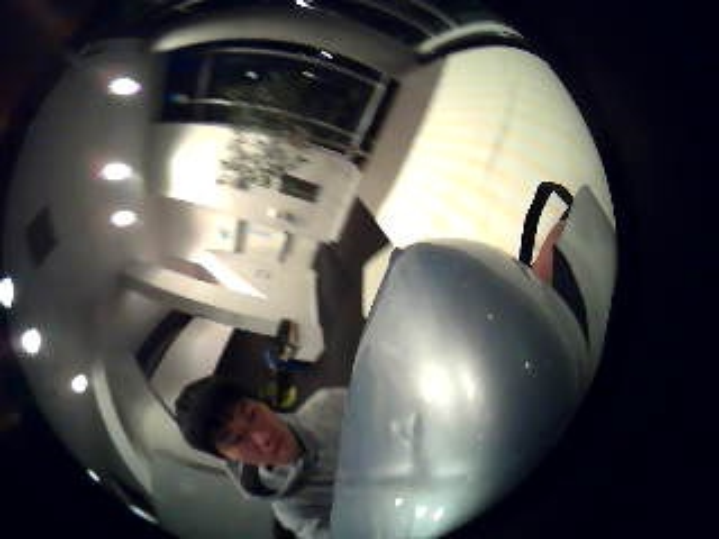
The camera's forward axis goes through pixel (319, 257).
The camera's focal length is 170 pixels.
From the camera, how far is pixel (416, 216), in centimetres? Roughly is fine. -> 51 cm
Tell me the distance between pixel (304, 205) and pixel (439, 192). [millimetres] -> 2911 mm
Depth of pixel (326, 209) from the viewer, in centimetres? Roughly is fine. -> 326 cm
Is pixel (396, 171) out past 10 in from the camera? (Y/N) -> Y
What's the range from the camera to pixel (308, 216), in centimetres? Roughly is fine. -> 330 cm
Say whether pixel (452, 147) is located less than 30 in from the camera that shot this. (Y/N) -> Y
